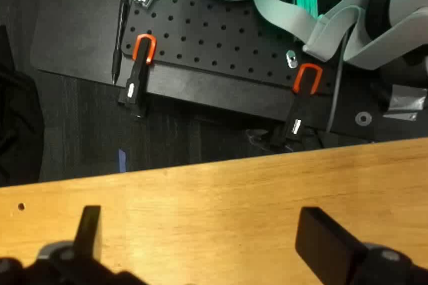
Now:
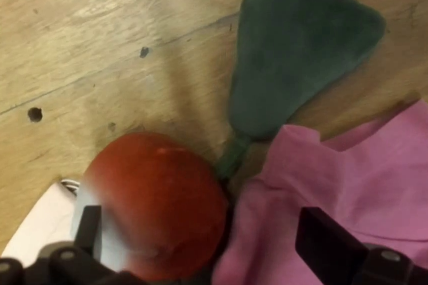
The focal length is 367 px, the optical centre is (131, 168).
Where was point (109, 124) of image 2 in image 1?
out of view
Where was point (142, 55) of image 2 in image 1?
out of view
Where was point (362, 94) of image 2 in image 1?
out of view
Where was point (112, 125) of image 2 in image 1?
out of view
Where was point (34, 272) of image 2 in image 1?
on the gripper
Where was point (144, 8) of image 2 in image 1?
hidden
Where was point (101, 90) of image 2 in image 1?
out of view
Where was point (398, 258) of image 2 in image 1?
on the gripper
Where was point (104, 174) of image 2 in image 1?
out of view
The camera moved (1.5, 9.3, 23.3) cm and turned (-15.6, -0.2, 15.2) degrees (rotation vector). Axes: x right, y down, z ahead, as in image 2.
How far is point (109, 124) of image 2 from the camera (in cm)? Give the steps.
In image 1: out of view, so can't triangulate
Depth ≈ 22.5 cm
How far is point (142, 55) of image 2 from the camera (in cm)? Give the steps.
In image 1: out of view, so can't triangulate
Depth ≈ 20.9 cm
